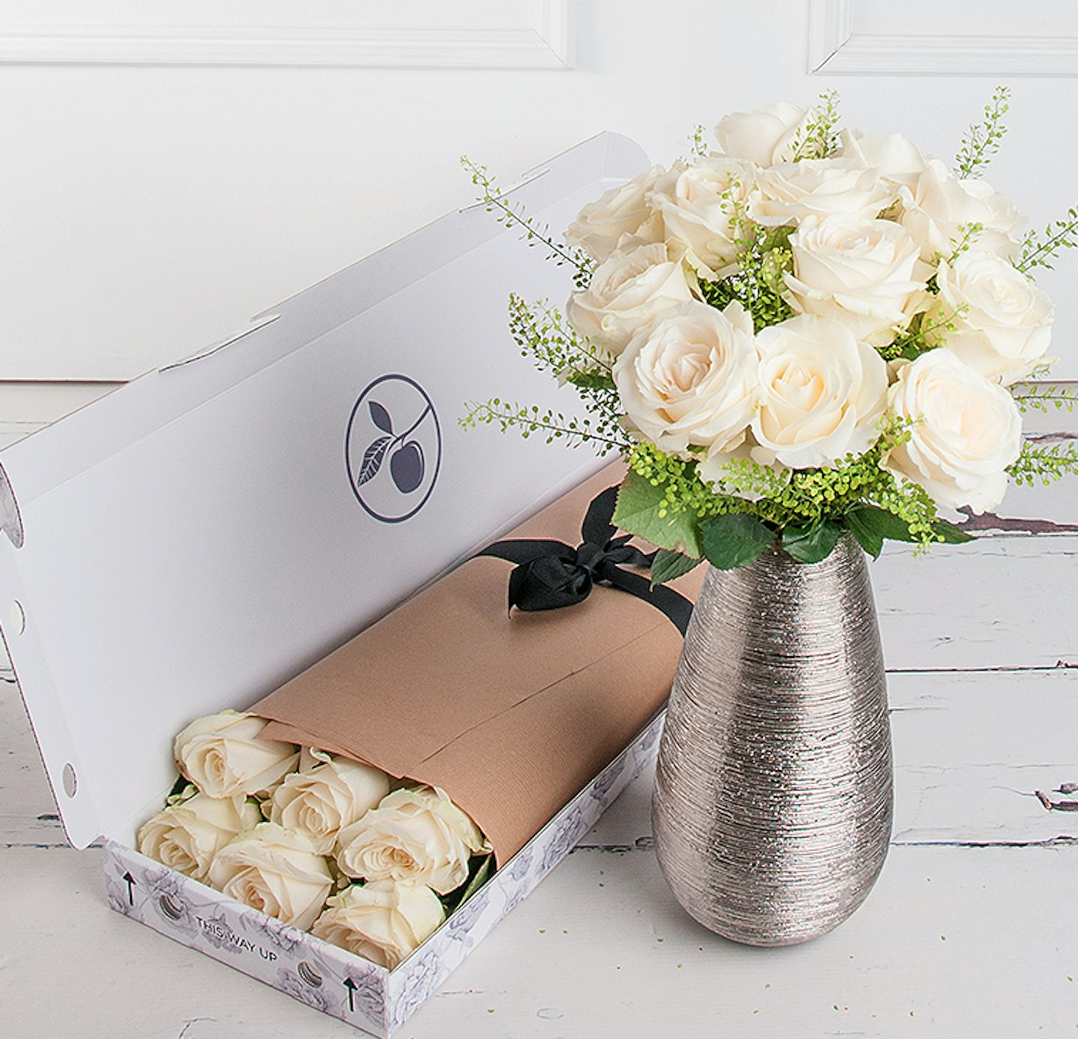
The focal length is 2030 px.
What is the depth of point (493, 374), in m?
1.64
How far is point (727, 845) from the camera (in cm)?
119.3
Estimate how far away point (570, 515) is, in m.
1.63
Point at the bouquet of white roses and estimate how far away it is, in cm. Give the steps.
Pixel: (316, 837)
Edges: (174, 789), (471, 892)
Size in pixels = sqrt((471 - 174)^2 + (892 - 789)^2) = 314 px
True size: about 19.2 cm
Distance from the camera = focal length * true size / size in pixels = 2030 * 19.2 / 314 = 124.1 cm
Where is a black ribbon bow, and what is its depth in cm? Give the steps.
Pixel: (583, 566)
Edges: (475, 553), (691, 603)
Size in pixels = sqrt((691 - 475)^2 + (603 - 553)^2) = 222 px
True size: about 16.1 cm
Distance from the camera = focal length * true size / size in pixels = 2030 * 16.1 / 222 = 147.2 cm
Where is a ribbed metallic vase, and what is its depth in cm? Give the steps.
Pixel: (778, 750)
Edges: (759, 944), (795, 562)
Size in pixels = sqrt((795 - 759)^2 + (944 - 562)^2) = 384 px
True size: about 22.3 cm
Distance from the camera = focal length * true size / size in pixels = 2030 * 22.3 / 384 = 117.9 cm
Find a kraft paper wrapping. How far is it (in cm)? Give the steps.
Pixel: (492, 688)
Edges: (266, 735), (680, 639)
Size in pixels = sqrt((680 - 266)^2 + (735 - 639)^2) = 425 px
True size: about 28.4 cm
Distance from the camera = focal length * true size / size in pixels = 2030 * 28.4 / 425 = 135.7 cm
